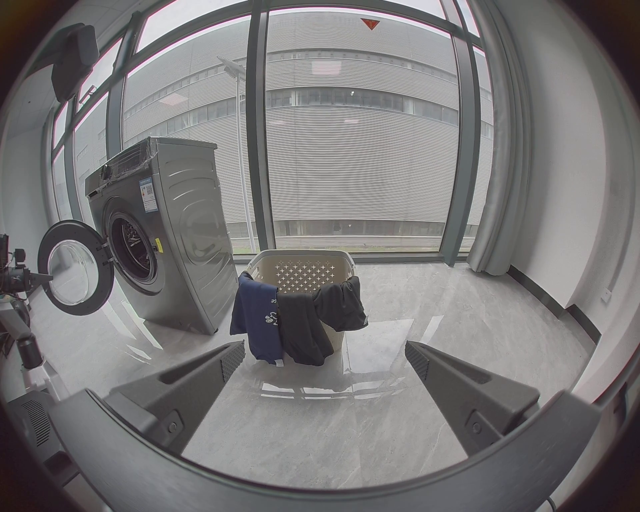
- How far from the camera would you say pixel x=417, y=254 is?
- 135.3 cm
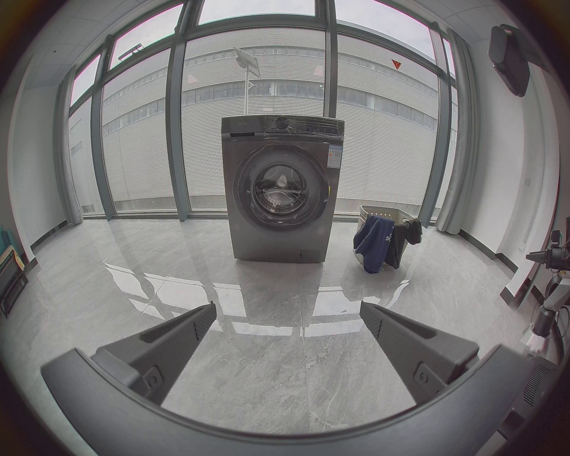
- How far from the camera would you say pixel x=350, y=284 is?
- 81.9 cm
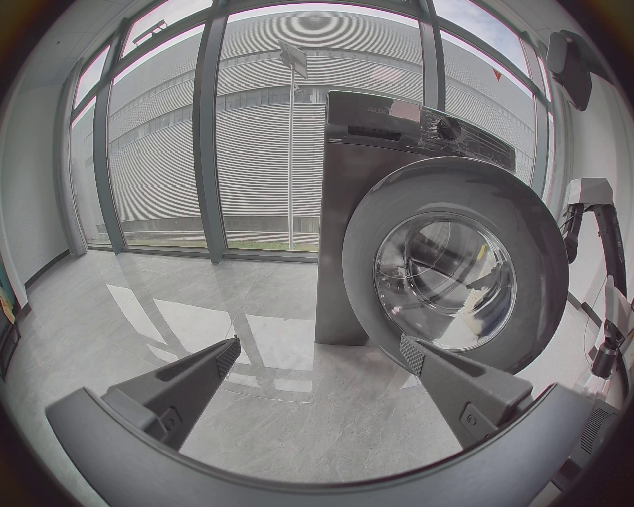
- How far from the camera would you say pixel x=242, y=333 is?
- 69.9 cm
